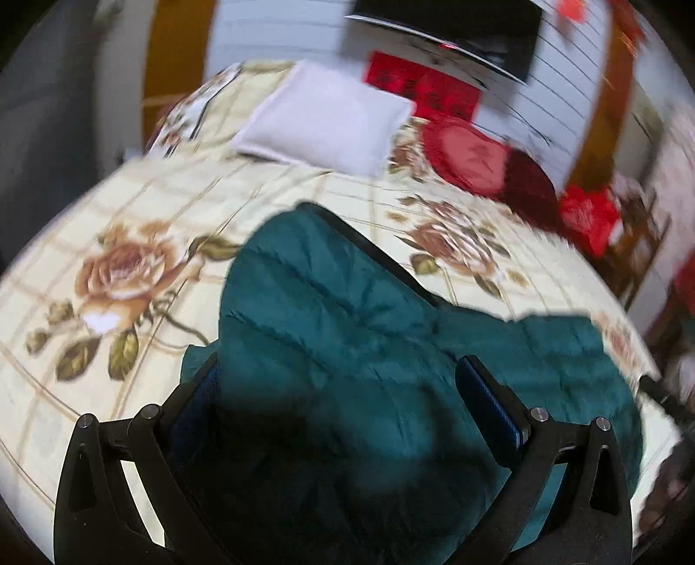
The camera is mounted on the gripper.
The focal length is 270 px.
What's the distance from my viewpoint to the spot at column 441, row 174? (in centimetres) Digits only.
90.1
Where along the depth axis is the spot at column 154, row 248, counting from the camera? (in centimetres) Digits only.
27.7
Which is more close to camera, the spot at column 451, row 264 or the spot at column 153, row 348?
spot at column 153, row 348
